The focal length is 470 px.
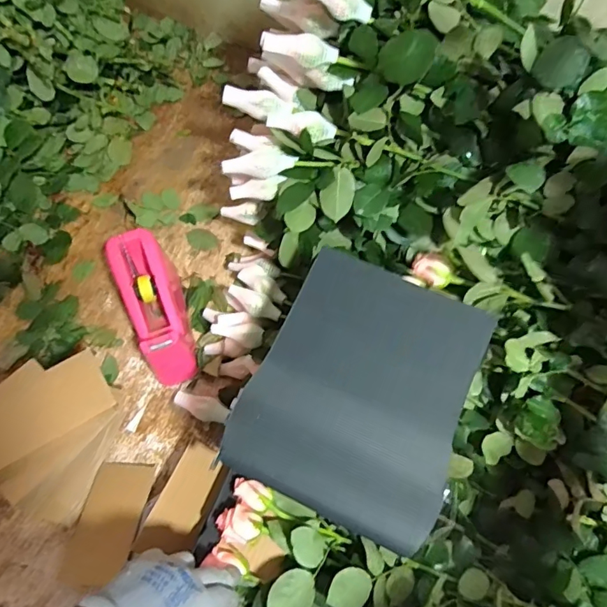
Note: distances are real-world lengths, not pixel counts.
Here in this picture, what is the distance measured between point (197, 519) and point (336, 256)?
36.7cm

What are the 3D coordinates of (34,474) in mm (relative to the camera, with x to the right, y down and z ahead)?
(-292, 185, 506)

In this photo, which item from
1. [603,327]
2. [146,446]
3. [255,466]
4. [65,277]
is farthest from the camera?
[65,277]

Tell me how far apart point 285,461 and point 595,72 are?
51.2cm

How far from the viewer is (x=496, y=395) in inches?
22.49

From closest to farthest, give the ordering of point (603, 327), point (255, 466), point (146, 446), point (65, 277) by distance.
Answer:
point (255, 466) < point (603, 327) < point (146, 446) < point (65, 277)

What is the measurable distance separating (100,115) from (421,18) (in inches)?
22.43

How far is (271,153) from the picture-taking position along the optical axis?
568 mm

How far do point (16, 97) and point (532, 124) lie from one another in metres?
0.757

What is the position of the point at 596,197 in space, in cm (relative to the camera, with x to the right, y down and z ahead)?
(34.1, -12.3, 54.8)

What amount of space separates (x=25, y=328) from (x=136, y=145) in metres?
0.370

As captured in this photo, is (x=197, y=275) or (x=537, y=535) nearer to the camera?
(x=537, y=535)

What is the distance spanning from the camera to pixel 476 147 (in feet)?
1.811

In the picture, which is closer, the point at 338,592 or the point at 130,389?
the point at 338,592

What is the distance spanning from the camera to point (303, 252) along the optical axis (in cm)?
66.5

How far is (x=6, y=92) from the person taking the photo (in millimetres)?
747

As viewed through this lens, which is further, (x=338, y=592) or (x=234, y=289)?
(x=234, y=289)

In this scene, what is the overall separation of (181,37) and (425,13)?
2.021 ft

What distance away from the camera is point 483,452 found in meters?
0.554

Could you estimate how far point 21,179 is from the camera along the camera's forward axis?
0.743 meters

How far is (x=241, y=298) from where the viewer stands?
2.144 ft

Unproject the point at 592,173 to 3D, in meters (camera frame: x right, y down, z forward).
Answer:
(0.319, -0.144, 0.522)

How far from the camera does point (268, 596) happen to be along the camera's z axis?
0.468 meters
